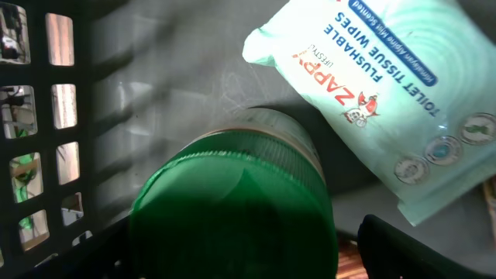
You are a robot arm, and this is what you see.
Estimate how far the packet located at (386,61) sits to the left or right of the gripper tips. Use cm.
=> 6.0 cm to the right
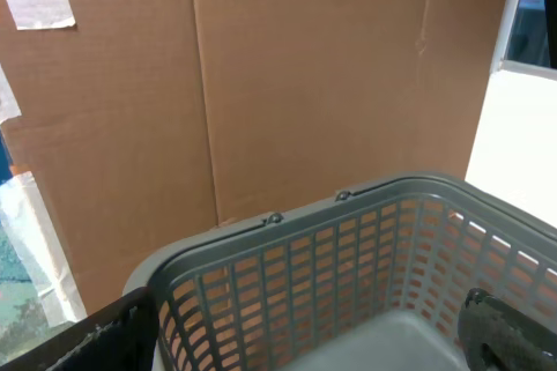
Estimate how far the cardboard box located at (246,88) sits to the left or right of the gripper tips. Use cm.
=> 7.7 cm to the left
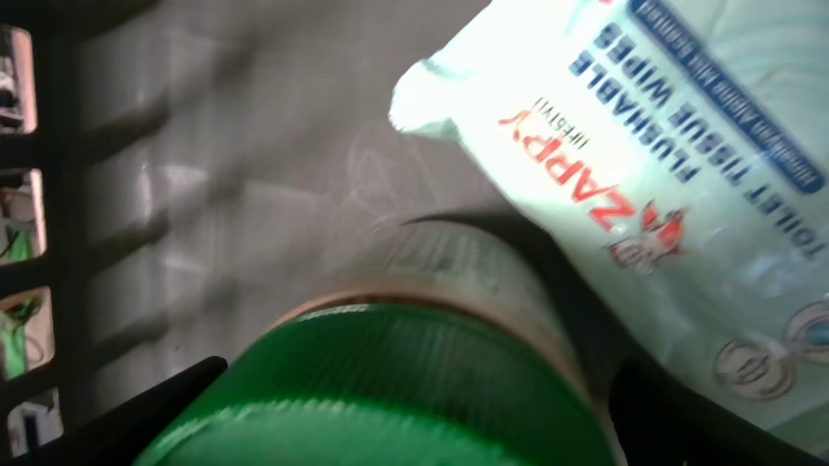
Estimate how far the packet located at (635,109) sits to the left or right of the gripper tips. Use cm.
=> 4.3 cm to the right
